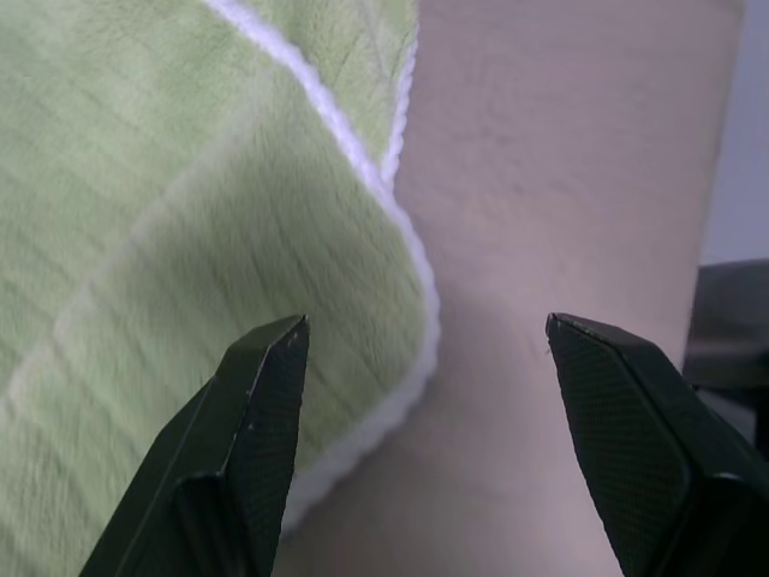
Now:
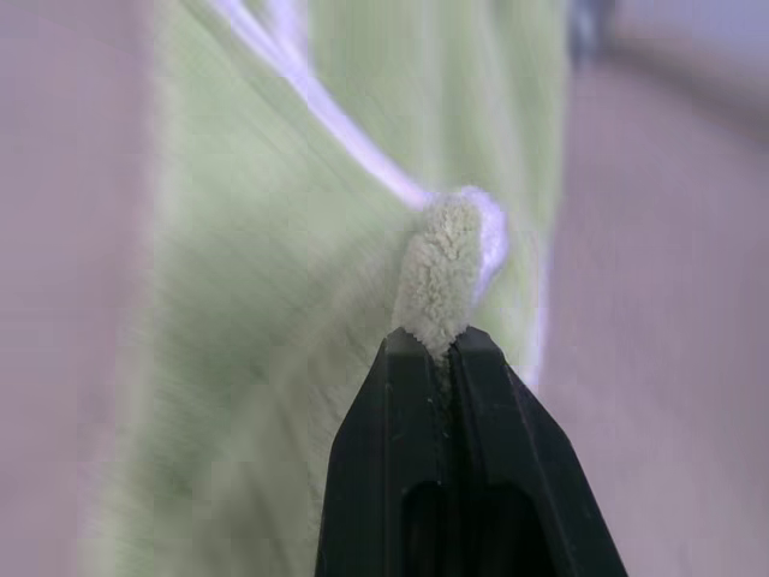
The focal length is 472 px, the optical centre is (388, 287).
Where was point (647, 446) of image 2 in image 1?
[513, 254]
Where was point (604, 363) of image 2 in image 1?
[474, 184]
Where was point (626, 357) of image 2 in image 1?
[499, 176]
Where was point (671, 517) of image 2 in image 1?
[532, 313]
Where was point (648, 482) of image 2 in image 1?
[511, 286]
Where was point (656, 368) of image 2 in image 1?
[531, 182]
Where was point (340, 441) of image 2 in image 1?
on the gripper
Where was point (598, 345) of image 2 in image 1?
[469, 168]
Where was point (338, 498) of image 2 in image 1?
on the gripper
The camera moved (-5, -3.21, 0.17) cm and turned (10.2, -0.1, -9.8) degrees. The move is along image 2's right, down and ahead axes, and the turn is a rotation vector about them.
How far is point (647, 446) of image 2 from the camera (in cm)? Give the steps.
Match in image 1: (513, 254)
Lens distortion: small
Without the rotation = (513, 254) rotated by (-10.2, 0.1, 9.8) degrees = (511, 360)
Parallax in x = 511 - 647 = -136 px
Pixels from centre = 511 - 388 = 123 px
Depth = (focal length * move right - pixels from centre * move ahead) / parallax = (472 * (-5) - 123 * 0.17) / (-136) = (-2360 - 20.91) / (-136) = -2380.91 / (-136) = 17.5 cm
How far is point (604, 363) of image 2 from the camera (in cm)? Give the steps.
Match in image 1: (474, 184)
Lens distortion: small
Without the rotation = (474, 184) rotated by (-10.2, 0.1, 9.8) degrees = (482, 285)
Parallax in x = 482 - 604 = -122 px
Pixels from centre = 482 - 388 = 94 px
Depth = (focal length * move right - pixels from centre * move ahead) / parallax = (472 * (-5) - 94 * 0.17) / (-122) = (-2360 - 15.98) / (-122) = -2375.98 / (-122) = 19.5 cm
